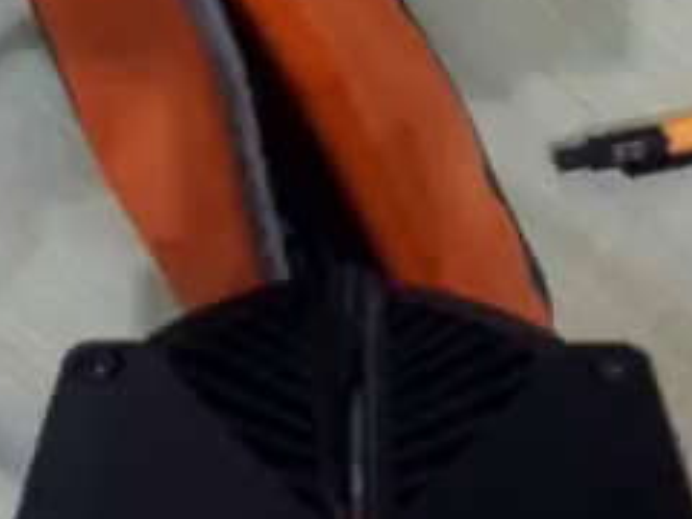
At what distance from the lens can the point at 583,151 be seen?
0.312 m

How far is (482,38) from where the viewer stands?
304 millimetres

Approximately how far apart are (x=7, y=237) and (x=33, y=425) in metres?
0.056

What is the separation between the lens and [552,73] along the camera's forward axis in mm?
310

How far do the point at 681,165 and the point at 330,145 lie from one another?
0.153 m

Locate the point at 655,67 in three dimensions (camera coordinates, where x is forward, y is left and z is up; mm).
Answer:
(315, -93, 58)

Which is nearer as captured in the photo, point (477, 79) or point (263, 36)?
point (263, 36)

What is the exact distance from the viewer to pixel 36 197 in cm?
29.5

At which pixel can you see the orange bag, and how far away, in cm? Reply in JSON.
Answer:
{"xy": [249, 108], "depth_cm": 20.3}

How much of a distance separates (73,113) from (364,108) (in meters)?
0.092

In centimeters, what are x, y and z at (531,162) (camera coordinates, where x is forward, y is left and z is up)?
(31.5, -5.6, 2.9)

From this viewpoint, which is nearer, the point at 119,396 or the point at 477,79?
the point at 119,396

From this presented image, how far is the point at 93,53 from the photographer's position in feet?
0.786

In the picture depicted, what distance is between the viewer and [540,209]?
31.9 cm

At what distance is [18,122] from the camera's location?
0.290 m

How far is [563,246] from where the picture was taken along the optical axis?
323 millimetres

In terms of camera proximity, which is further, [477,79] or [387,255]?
[477,79]
